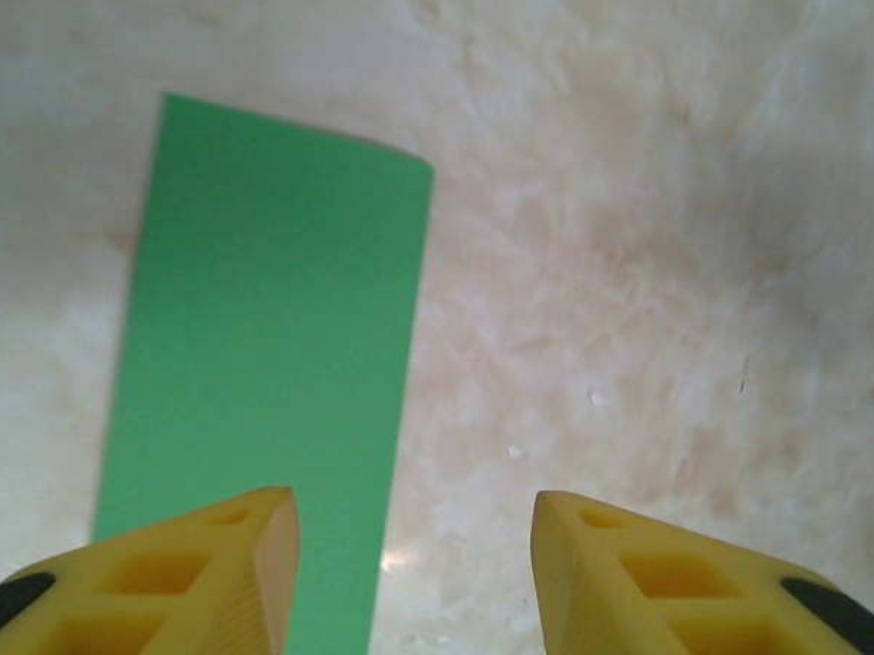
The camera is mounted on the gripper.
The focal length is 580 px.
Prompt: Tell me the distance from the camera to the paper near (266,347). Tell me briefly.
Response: Around 19.6 cm.

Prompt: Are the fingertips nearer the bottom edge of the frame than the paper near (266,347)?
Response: Yes.

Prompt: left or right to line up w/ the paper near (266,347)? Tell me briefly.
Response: Left, judging by the image.

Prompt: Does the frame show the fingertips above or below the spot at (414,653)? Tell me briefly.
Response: The fingertips appear above the spot at (414,653) in the frame.

